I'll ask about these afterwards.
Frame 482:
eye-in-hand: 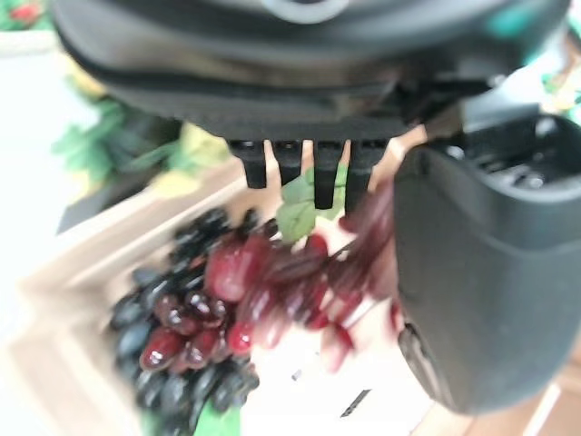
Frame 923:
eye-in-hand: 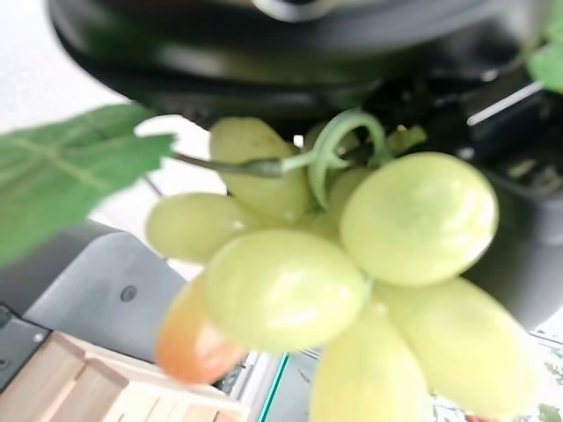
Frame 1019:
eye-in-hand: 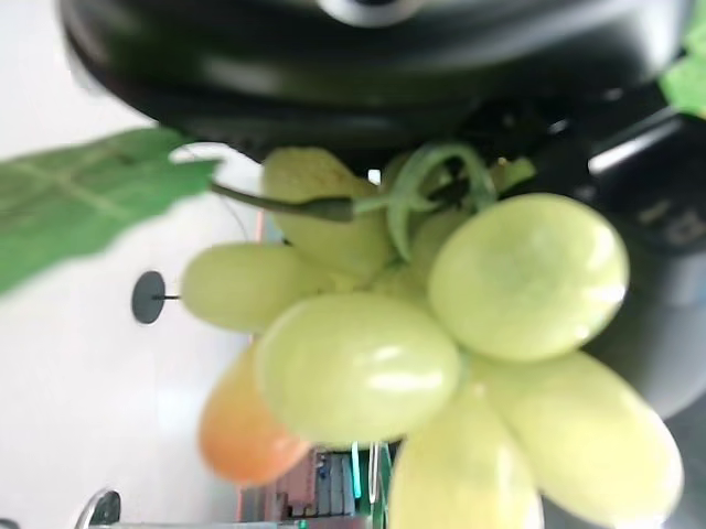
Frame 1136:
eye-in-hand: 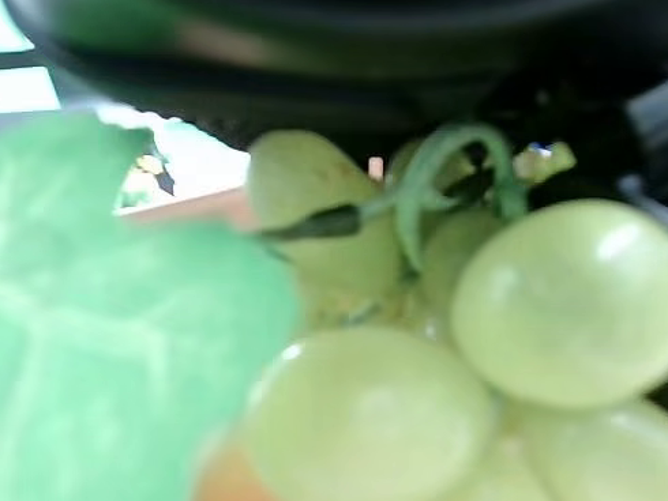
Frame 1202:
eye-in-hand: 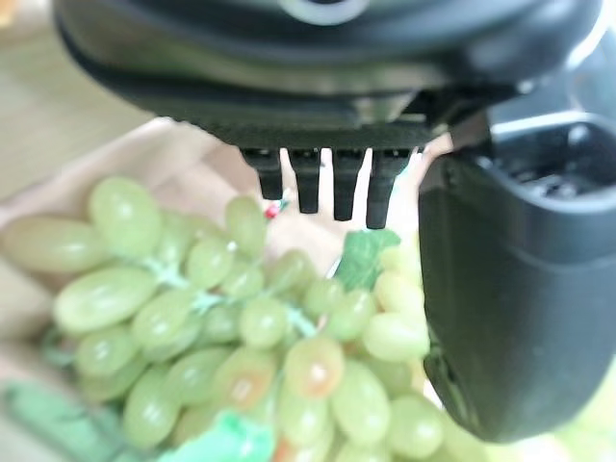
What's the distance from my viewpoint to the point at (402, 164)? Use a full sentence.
The point at (402, 164) appears at a camera distance of 0.086 metres.

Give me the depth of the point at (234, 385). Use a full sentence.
The point at (234, 385) sits 0.097 metres from the camera.

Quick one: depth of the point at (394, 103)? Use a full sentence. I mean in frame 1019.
The camera is separated from the point at (394, 103) by 0.056 metres.

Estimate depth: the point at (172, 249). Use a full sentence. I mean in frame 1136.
As far as I can tell, the point at (172, 249) is 0.065 metres from the camera.

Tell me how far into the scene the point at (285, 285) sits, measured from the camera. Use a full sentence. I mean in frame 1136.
The range from the camera to the point at (285, 285) is 0.068 metres.

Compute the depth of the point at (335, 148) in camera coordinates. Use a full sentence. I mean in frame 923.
The point at (335, 148) has a depth from the camera of 0.071 metres.

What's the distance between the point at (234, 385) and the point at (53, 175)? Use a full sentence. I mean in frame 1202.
Taking depth into account, the point at (234, 385) and the point at (53, 175) are 0.108 metres apart.

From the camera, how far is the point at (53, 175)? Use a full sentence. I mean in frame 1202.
The camera sees the point at (53, 175) at a depth of 0.115 metres.

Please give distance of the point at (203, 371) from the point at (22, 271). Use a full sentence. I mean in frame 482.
The actual distance between the point at (203, 371) and the point at (22, 271) is close to 0.132 metres.

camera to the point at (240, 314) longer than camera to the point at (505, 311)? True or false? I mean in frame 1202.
true

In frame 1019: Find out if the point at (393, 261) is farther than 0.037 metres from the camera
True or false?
true

